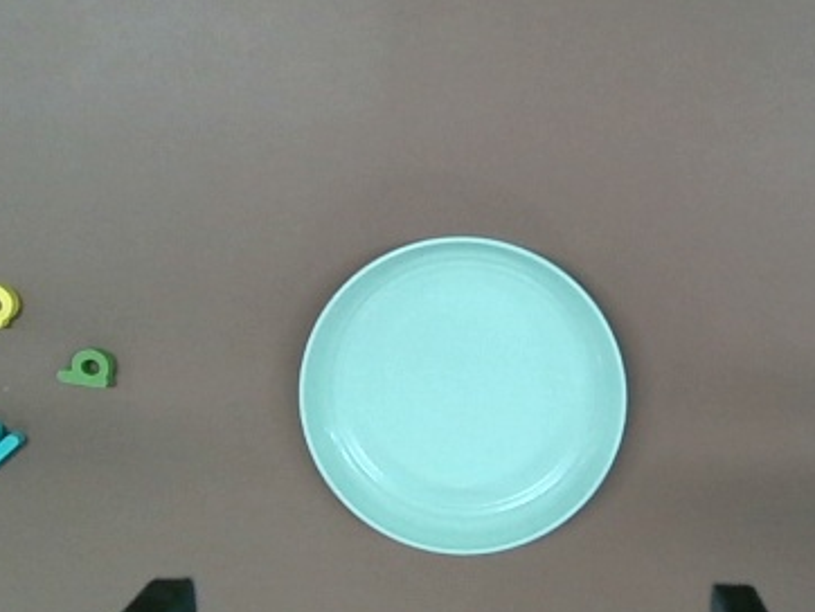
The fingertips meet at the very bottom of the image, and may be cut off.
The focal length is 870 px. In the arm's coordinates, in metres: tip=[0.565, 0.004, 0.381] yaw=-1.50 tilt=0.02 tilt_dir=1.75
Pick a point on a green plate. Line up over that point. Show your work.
Green plate: pixel (462, 397)
Spot straight below the gripper: (509, 311)
Offset right in the image ≈ -0.030 m
Offset up in the image ≈ -0.055 m
Image right, in the arm's axes = (cos(yaw), sin(yaw)) = (cos(-1.50), sin(-1.50)) = (0.071, -0.997)
Image up, in the arm's axes = (-sin(yaw), cos(yaw)) = (0.997, 0.071)
Move = offset right × image right + offset up × image up = -0.030 × (0.071, -0.997) + (-0.055) × (0.997, 0.071) = (-0.057, 0.026) m
Goal = tip + move = (0.565, 0.004) + (-0.057, 0.026) = (0.508, 0.030) m
Length of the move = √((-0.057)² + 0.026²) = 0.063 m
Lined up to begin with (within 0.02 m)? 0.063 ≥ 0.02, so no
